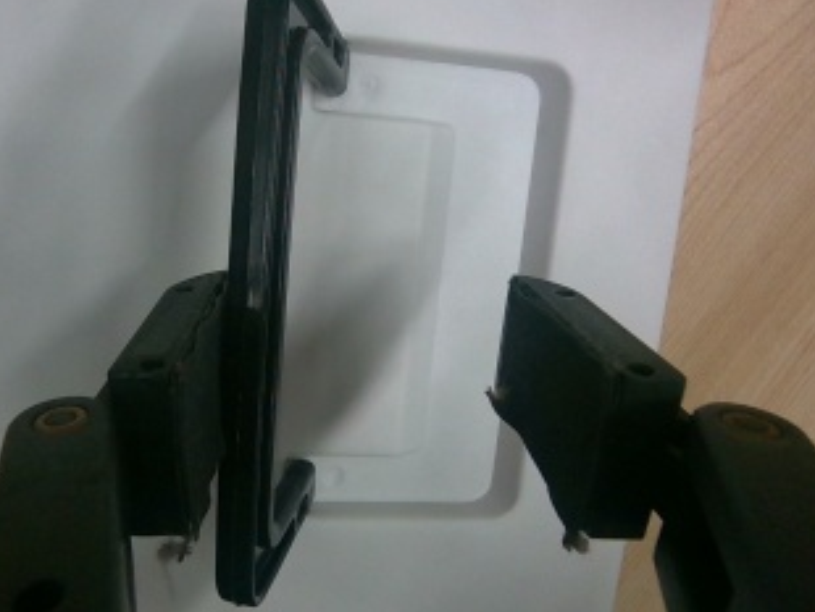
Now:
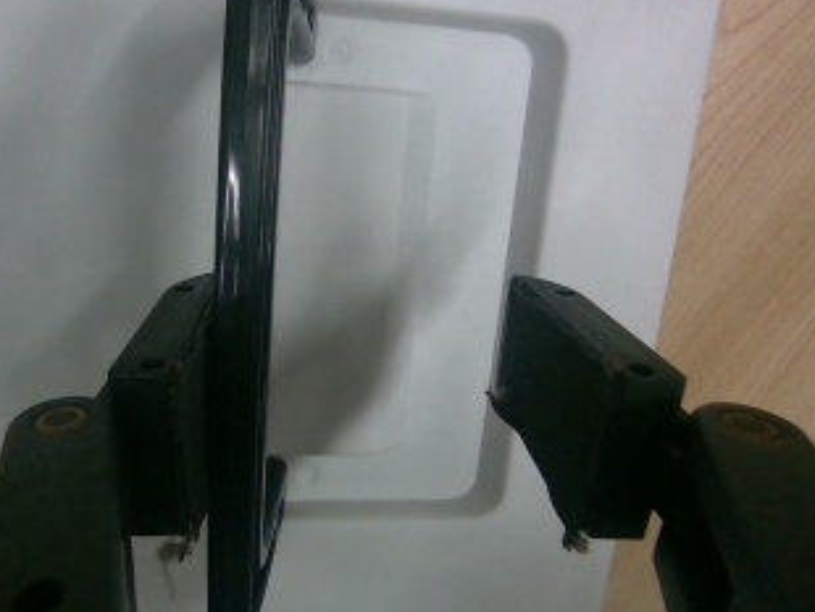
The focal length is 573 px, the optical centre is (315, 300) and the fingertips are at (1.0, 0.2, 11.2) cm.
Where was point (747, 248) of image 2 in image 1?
[740, 269]
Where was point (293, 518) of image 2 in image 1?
[317, 519]
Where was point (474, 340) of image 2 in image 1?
[488, 347]
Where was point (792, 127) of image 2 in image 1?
[776, 158]
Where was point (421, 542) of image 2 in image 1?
[441, 542]
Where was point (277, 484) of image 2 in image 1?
[300, 485]
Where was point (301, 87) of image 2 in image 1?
[331, 116]
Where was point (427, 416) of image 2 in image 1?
[447, 419]
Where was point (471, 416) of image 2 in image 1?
[489, 419]
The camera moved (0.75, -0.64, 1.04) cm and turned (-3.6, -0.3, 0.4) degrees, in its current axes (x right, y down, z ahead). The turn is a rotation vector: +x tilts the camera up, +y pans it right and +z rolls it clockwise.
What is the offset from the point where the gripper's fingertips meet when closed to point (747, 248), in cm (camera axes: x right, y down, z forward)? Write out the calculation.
In image 1: (740, 269)
Lens distortion: small
With the camera's turn undone = (740, 269) rotated by (3.6, 0.3, -0.4) degrees = (747, 230)
Shift in y = 230 - 248 = -18 px
Pixels from centre = 230 - 300 = -70 px
Depth = (focal length * move down - pixels from centre * move ahead) / shift = (573 * (-0.64) - (-70) * 1.04) / (-18) = (-366.72 - (-72.8)) / (-18) = -293.92 / (-18) = 16.3 cm
Right of the camera = (x - centre x) * depth / focal length = (747 - 315) * 16.3 / 573 = 12.3 cm
Down from the camera = (y - centre y) * depth / focal length = (248 - 300) * 16.3 / 573 = -1.5 cm
Offset = (right, down, depth) - fingertips = (12.3, -1.5, 16.3) - (1.0, 0.2, 11.2) = (11.3, -1.7, 5.1) cm
Between the fingers? no
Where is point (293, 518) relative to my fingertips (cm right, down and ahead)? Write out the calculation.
In image 1: (317, 519)
Lens distortion: small
With the camera's turn undone = (317, 519) rotated by (3.6, 0.3, -0.4) degrees = (321, 479)
Shift in y = 479 - 518 = -39 px
Pixels from centre = 479 - 300 = 179 px
Depth = (focal length * move down - pixels from centre * move ahead) / shift = (573 * (-0.64) - 179 * 1.04) / (-39) = (-366.72 - 186.16) / (-39) = -552.88 / (-39) = 14.2 cm
Right of the camera = (x - centre x) * depth / focal length = (293 - 315) * 14.2 / 573 = -0.5 cm
Down from the camera = (y - centre y) * depth / focal length = (518 - 300) * 14.2 / 573 = 5.4 cm
Offset = (right, down, depth) - fingertips = (-0.5, 5.4, 14.2) - (1.0, 0.2, 11.2) = (-1.5, 5.2, 3.0) cm
Between the fingers? no
